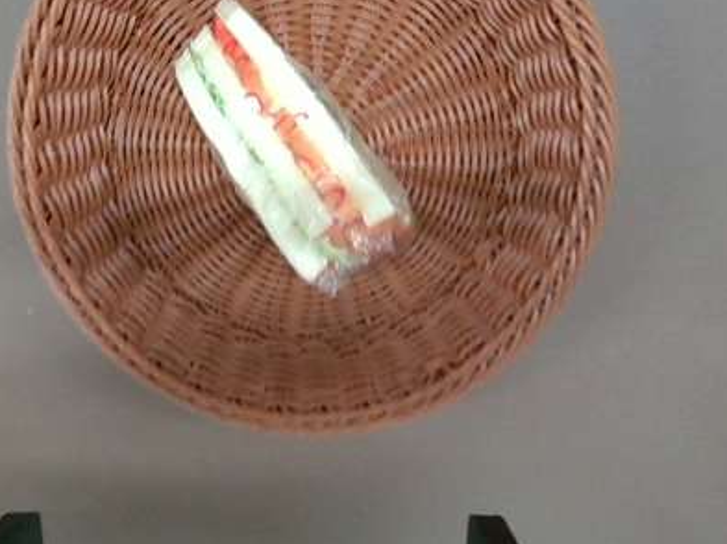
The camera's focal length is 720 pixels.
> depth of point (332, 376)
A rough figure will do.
404 mm
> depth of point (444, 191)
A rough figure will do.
396 mm
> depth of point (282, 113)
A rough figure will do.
306 mm
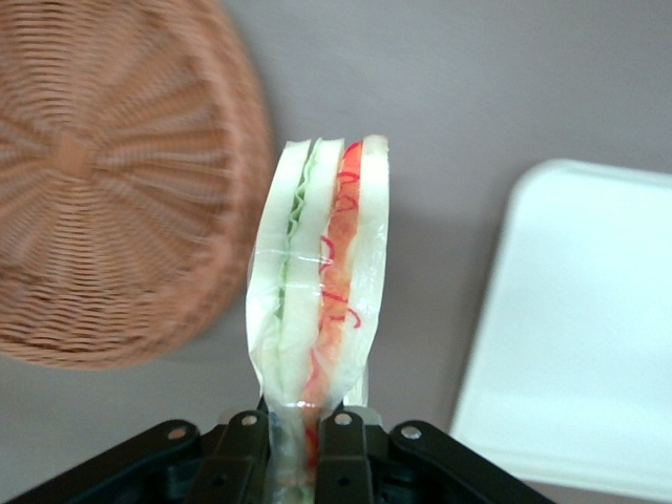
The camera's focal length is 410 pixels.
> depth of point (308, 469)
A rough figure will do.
114 mm
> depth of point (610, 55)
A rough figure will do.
268 mm
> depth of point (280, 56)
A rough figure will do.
276 mm
